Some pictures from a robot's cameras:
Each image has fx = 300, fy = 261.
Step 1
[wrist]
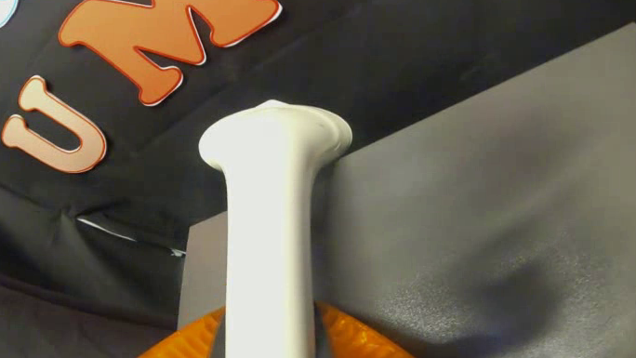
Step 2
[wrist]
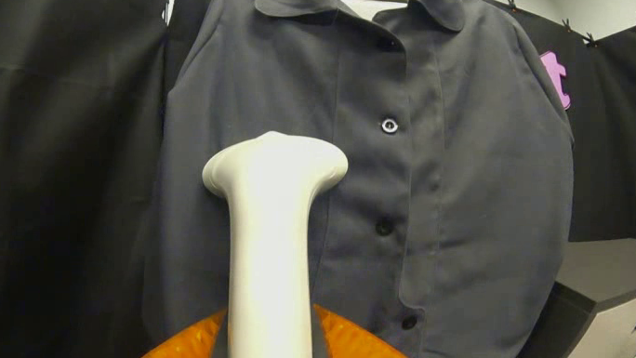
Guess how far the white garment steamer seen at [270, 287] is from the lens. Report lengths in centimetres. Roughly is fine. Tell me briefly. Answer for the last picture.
Somewhere near 12 cm.
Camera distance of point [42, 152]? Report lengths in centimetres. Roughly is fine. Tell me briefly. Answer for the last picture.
It's roughly 45 cm from the lens.
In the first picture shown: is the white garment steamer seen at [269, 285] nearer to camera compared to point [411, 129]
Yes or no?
yes
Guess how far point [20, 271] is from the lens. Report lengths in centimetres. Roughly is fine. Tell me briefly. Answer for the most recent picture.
Point [20, 271] sits about 38 cm away.
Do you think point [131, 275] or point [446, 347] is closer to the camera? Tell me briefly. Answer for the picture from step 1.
Point [446, 347], I think.
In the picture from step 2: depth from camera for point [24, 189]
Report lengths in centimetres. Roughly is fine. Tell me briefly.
It's roughly 40 cm from the lens.
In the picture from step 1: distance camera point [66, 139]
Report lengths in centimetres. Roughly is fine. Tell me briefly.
59 cm from the camera.
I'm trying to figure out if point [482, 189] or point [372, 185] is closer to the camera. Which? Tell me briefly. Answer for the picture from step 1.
Point [482, 189].
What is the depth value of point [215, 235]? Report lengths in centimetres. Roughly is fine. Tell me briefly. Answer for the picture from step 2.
I'd say 24 cm.
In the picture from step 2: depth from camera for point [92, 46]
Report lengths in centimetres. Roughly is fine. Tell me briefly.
Close to 60 cm.
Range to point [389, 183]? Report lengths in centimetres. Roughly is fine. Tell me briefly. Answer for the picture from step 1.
21 cm from the camera.
